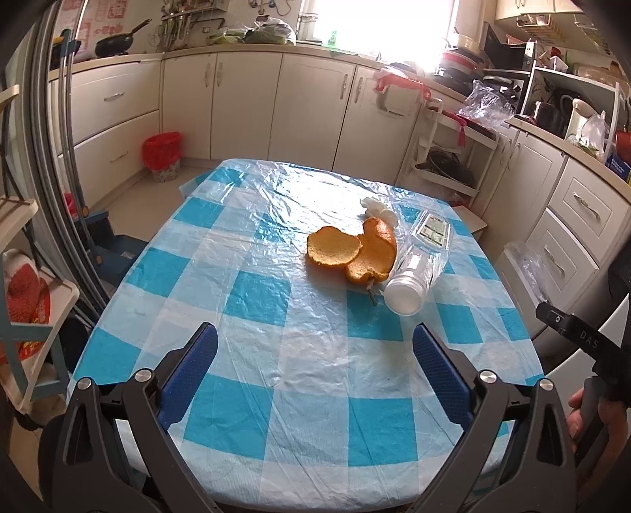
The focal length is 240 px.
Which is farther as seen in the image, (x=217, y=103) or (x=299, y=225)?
(x=217, y=103)

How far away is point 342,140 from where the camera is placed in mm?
1147

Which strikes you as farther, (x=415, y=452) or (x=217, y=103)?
(x=217, y=103)

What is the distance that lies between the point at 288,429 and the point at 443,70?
1860 millimetres

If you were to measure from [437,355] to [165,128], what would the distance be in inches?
63.88

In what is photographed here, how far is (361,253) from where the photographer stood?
243mm

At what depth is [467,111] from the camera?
813 mm

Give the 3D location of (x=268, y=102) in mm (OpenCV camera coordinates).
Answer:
(-231, -785, 1042)

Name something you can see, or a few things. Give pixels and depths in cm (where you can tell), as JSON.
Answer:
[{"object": "red-lined bin", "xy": [162, 154], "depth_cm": 102.8}, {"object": "blue-checked table", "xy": [252, 299], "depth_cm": 21.2}, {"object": "crumpled white tissue", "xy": [378, 208], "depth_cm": 35.2}, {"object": "clear plastic bottle", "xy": [417, 262]}]

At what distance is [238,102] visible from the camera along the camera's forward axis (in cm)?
104.2

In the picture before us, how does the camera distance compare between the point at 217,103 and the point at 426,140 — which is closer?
the point at 426,140

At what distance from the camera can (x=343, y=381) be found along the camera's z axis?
6.56 inches

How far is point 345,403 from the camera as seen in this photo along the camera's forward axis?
152mm

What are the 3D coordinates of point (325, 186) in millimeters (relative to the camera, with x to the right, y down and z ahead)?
(20, -122, 410)

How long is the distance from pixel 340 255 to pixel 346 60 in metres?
1.12

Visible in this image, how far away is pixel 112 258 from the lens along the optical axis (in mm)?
626

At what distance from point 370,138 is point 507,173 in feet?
2.30

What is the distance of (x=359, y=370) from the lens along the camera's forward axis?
0.576 ft
